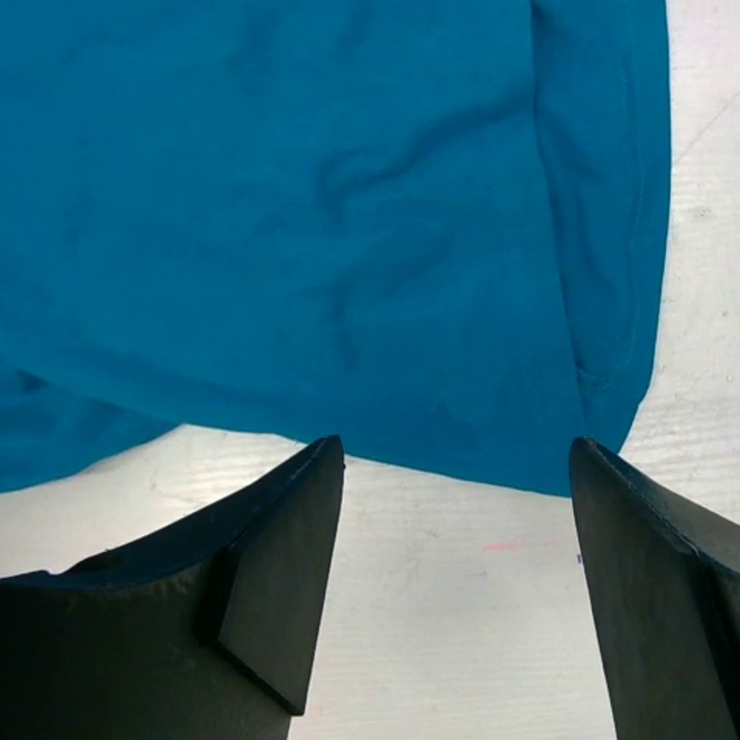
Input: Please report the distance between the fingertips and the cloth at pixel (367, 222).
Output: 12.0cm
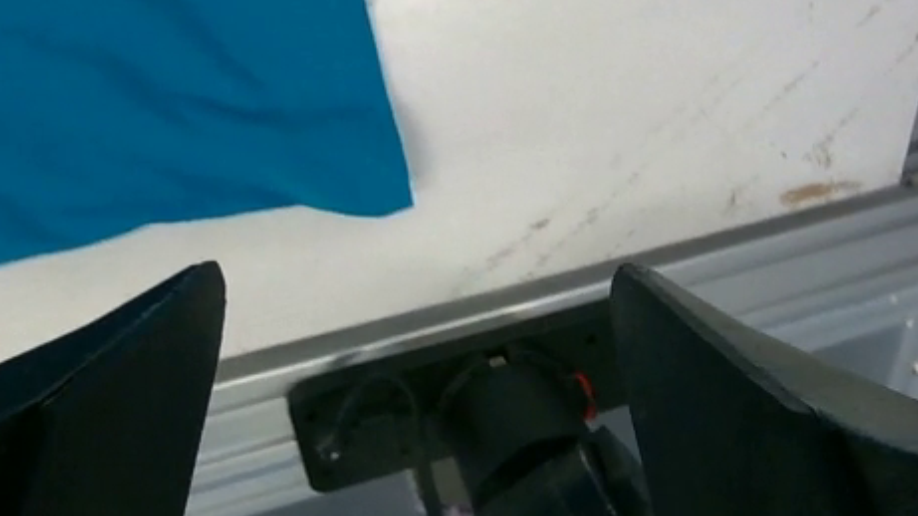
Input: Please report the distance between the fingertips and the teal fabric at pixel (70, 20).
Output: 18.0cm
